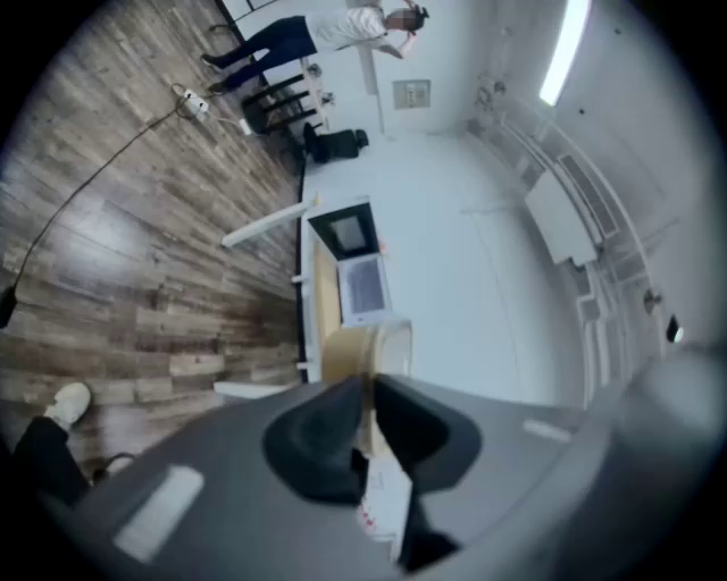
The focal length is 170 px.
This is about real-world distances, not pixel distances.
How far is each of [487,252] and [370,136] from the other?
2.46 meters

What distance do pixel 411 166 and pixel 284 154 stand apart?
1.71 meters

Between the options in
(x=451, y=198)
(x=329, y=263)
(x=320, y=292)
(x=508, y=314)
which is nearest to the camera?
(x=320, y=292)

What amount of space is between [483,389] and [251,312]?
2.07 metres

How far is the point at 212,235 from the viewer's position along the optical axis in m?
0.85

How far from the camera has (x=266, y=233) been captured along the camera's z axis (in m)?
1.40

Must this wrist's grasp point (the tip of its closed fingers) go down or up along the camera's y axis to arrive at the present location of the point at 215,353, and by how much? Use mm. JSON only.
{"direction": "down", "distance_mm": 306}

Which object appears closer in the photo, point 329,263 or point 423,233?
point 329,263

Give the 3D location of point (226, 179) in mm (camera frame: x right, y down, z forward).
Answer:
(-1029, -825, 937)

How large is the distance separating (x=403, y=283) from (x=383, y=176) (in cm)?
150.3

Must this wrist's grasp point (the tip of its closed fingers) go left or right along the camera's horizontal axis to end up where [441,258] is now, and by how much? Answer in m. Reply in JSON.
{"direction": "right", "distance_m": 0.768}

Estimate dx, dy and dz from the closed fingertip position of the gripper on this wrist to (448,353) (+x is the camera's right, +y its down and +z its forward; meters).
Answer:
(0.751, 0.525, 1.309)

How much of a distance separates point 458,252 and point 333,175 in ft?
6.57

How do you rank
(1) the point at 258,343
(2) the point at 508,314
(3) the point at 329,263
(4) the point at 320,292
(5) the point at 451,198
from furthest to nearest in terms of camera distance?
(5) the point at 451,198 > (2) the point at 508,314 > (1) the point at 258,343 > (3) the point at 329,263 > (4) the point at 320,292

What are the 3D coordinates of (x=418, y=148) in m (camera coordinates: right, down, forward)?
(0.806, -2.136, 2.069)

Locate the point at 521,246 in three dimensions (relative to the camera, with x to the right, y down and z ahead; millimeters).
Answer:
(1778, -493, 1506)

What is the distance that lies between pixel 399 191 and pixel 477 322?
1.73 metres

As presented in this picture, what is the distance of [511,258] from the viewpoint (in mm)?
1506

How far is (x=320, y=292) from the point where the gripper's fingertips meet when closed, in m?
0.57

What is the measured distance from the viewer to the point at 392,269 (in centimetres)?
170.2

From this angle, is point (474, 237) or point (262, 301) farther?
point (474, 237)

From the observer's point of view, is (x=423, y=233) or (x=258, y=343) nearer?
(x=258, y=343)

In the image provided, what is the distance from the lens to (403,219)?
181.6 centimetres

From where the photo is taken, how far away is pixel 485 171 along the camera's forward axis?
70.17 inches

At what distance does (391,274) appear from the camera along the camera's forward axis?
5.559 ft

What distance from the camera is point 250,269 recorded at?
1.16 meters

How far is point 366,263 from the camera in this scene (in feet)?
2.94
